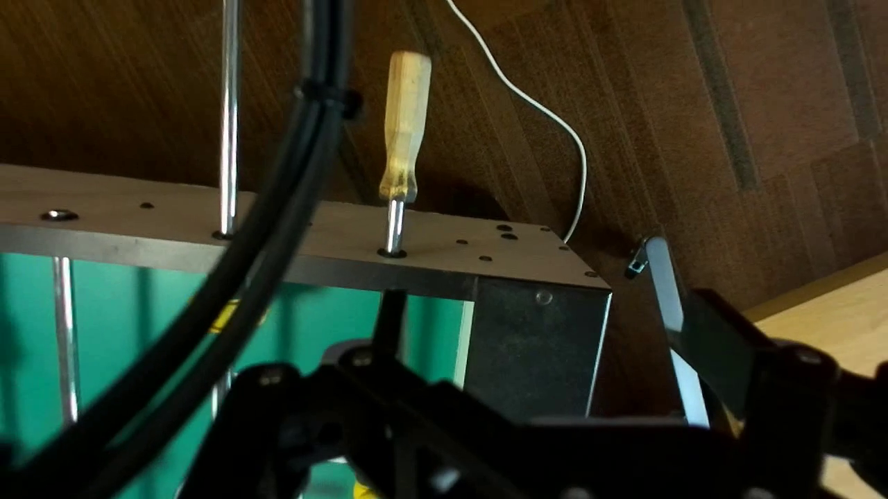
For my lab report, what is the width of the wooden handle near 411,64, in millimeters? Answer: Approx. 34 mm
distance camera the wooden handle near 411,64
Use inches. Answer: Approx. 16.4 in
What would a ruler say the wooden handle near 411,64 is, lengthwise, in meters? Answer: Approx. 0.122 m
